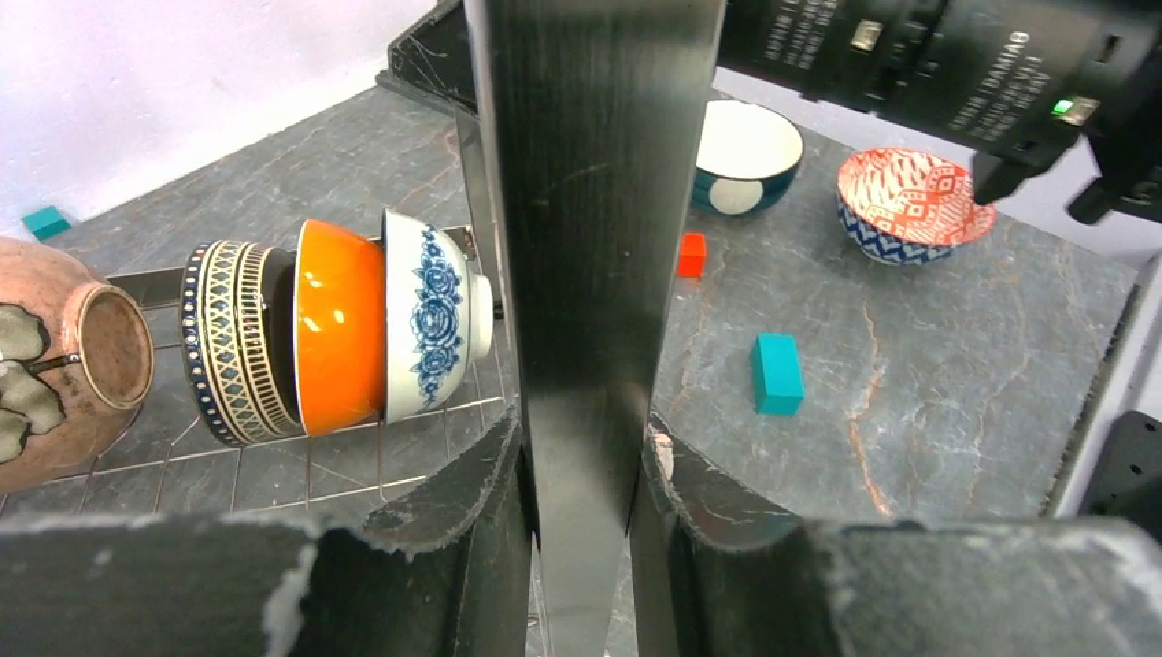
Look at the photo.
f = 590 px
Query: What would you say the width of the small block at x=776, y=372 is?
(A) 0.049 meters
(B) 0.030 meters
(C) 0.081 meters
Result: (B)
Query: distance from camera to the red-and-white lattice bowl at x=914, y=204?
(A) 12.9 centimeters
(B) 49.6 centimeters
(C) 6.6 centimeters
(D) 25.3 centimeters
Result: (B)
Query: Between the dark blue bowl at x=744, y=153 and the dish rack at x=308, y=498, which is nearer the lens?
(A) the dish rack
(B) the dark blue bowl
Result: (A)
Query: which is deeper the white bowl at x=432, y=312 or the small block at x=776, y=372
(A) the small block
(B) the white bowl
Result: (A)
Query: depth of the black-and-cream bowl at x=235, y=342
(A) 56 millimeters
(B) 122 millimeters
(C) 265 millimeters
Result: (C)
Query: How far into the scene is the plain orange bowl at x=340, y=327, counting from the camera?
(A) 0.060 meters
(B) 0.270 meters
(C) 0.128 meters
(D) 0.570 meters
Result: (B)
